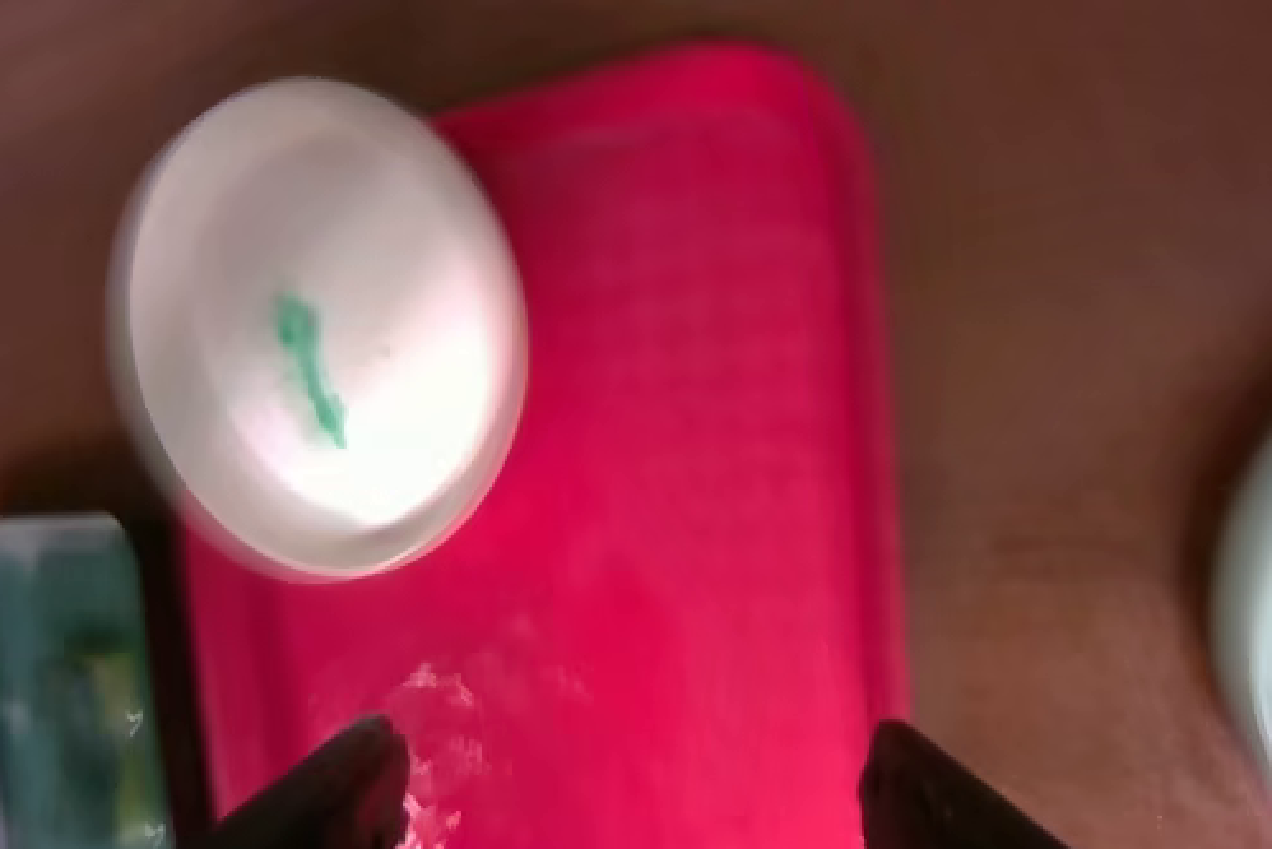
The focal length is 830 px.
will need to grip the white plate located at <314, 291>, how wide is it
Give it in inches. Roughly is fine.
8 inches
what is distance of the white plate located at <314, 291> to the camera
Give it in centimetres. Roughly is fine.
35 centimetres
